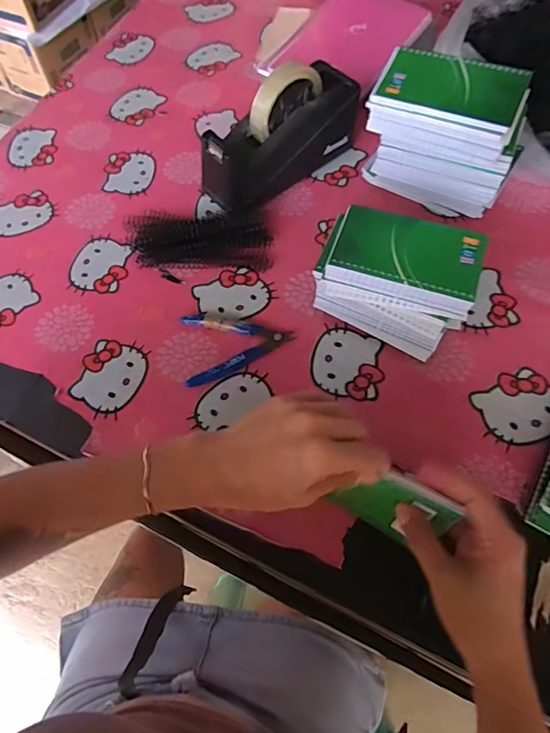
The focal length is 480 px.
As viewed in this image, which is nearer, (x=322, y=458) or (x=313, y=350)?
(x=322, y=458)

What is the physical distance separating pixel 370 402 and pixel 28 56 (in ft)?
7.098

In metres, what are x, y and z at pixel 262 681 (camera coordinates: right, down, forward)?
(-0.015, 0.339, 0.526)

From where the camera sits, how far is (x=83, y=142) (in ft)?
2.235

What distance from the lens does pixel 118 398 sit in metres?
0.494

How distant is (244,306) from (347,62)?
1.456 ft

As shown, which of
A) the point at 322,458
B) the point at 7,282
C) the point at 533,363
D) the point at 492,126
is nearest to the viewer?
the point at 322,458

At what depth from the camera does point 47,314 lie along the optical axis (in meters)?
0.541

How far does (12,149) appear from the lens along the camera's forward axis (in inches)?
26.39

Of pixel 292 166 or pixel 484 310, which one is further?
pixel 292 166

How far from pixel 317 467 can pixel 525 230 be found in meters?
0.434

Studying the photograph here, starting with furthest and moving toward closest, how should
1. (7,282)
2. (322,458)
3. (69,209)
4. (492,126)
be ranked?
1. (69,209)
2. (7,282)
3. (492,126)
4. (322,458)

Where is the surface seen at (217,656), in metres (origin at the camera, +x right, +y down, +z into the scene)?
(-0.066, 0.328, 0.546)

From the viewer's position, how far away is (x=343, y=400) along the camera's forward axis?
1.619 feet

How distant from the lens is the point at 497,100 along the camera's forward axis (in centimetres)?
46.7

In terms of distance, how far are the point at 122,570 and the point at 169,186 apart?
55.2 centimetres

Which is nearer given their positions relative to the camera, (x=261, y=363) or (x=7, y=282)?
(x=261, y=363)

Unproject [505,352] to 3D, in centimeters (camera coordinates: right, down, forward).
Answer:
(23.8, -1.5, 51.7)

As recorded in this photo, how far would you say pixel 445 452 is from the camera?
47.2cm

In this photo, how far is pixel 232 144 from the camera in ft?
1.847

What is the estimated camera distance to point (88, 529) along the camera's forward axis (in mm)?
344

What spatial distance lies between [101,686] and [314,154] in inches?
25.94

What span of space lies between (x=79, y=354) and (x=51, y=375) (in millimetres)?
36
